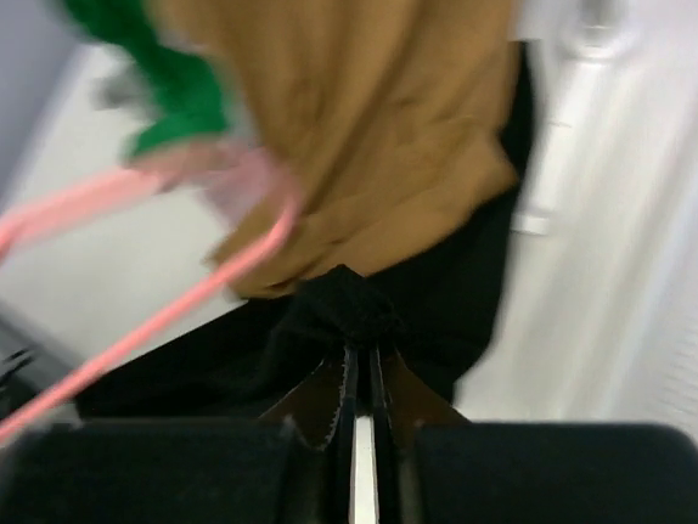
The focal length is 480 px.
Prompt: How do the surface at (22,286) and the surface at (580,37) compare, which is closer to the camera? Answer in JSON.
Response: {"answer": "surface at (580,37)"}

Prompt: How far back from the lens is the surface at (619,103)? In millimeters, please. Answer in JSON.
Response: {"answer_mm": 406}

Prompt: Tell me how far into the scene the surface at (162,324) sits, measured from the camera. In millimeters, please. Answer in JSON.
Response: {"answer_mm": 516}

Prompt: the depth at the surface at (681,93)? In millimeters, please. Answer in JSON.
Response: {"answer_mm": 392}

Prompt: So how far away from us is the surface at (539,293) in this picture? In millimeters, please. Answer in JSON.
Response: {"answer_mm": 392}

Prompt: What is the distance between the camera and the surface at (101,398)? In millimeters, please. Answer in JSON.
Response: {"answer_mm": 506}

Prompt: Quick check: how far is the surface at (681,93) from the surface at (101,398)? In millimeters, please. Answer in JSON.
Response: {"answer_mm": 625}

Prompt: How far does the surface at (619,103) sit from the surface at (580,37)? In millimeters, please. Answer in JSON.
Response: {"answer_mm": 68}

